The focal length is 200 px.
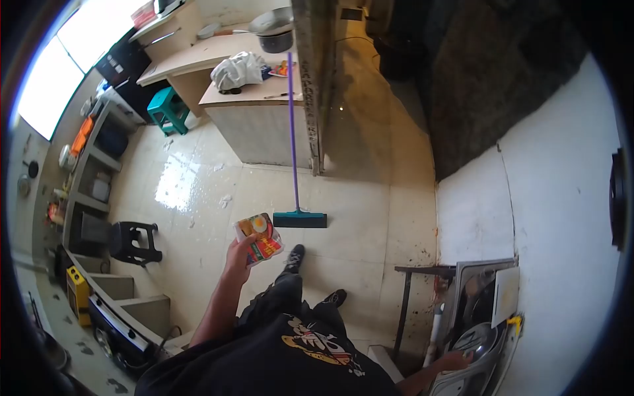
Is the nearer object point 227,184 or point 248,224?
point 248,224

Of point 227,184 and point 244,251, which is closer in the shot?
point 244,251

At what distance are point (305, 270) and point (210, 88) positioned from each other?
4.272 ft

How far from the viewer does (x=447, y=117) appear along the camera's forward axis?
1249 mm

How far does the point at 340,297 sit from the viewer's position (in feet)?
4.15

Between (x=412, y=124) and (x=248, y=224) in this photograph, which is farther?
(x=412, y=124)

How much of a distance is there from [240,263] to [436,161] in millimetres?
1606

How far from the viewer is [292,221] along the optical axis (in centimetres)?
141.4

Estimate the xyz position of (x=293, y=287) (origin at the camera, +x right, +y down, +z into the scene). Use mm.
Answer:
(-78, 286, 619)

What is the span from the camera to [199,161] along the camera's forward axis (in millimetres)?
1621

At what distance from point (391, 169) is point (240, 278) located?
4.525 feet

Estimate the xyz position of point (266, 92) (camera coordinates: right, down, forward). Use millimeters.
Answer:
(-247, -526, 864)

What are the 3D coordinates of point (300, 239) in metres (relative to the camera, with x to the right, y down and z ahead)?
(-0.115, 0.273, 1.407)

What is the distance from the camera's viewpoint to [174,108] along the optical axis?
4.893ft

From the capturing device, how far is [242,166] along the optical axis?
159.8 cm

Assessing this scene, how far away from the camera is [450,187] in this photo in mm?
1203

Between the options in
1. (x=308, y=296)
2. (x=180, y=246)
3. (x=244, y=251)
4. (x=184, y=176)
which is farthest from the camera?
(x=184, y=176)

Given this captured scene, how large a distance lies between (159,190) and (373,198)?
200.4 cm

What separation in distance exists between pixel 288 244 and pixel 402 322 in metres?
0.94

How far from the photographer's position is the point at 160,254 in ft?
4.61

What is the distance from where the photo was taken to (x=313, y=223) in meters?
1.43

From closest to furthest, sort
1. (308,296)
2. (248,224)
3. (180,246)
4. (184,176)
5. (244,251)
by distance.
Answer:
(244,251) < (248,224) < (308,296) < (180,246) < (184,176)

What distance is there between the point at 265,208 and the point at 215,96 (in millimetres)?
888
